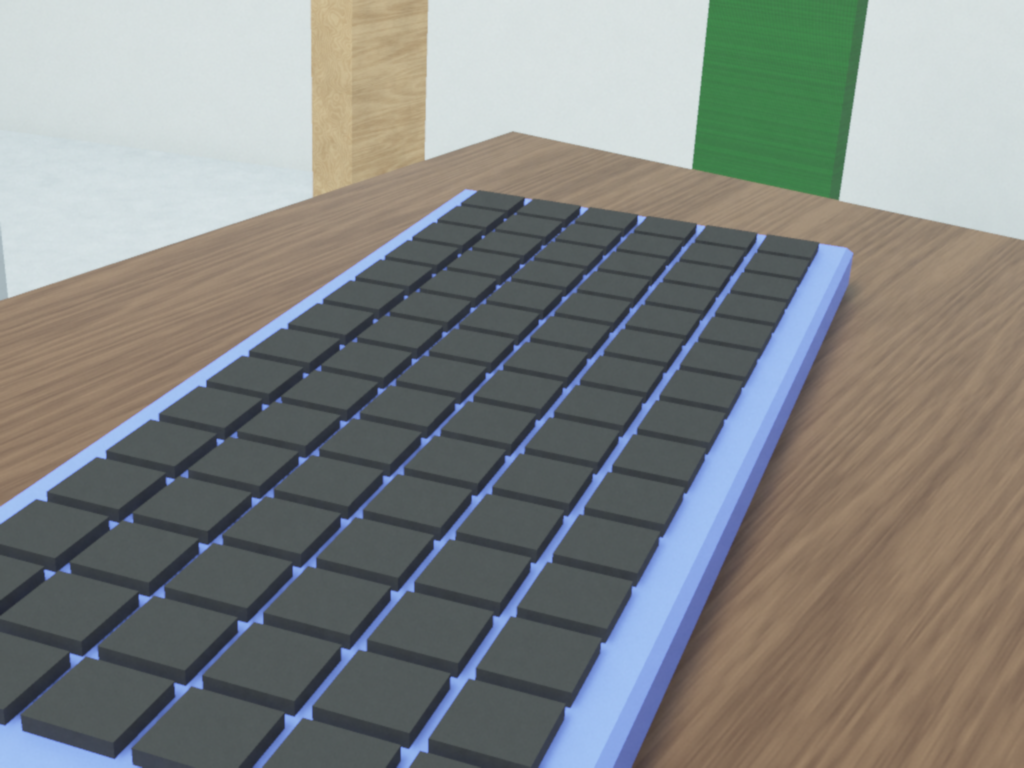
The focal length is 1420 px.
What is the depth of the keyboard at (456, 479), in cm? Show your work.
Physical span ~ 15.0 cm
Edges: (42, 479), (760, 479)
Span in the image = 760 - 42 = 718 px
Distance = focal length * physical span / span in the image = 1420 * 15.0 / 718 = 29.7 cm
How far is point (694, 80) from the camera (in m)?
3.407
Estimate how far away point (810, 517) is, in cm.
30.9
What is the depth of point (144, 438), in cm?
29.1
